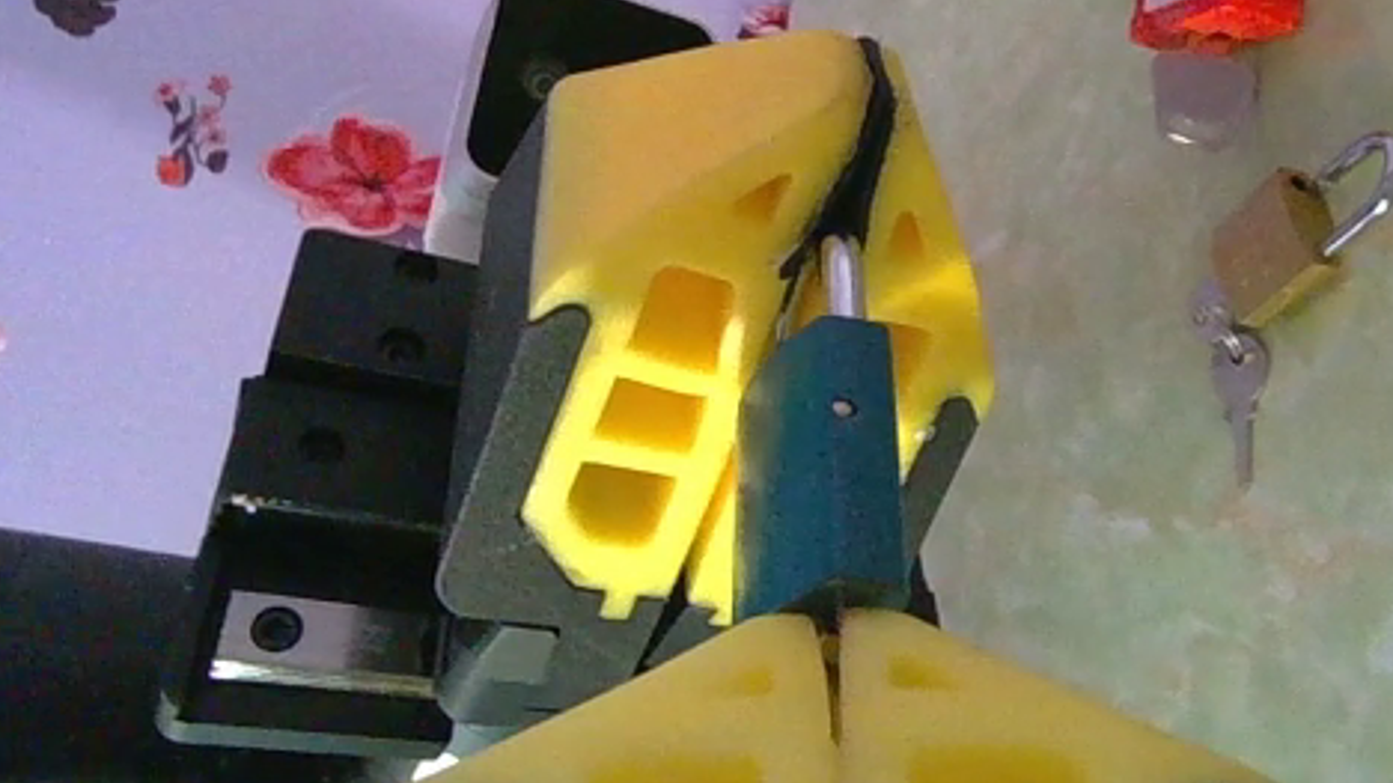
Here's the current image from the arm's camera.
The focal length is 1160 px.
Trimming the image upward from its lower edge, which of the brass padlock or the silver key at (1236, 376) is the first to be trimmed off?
the silver key
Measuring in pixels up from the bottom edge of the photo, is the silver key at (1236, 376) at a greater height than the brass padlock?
no
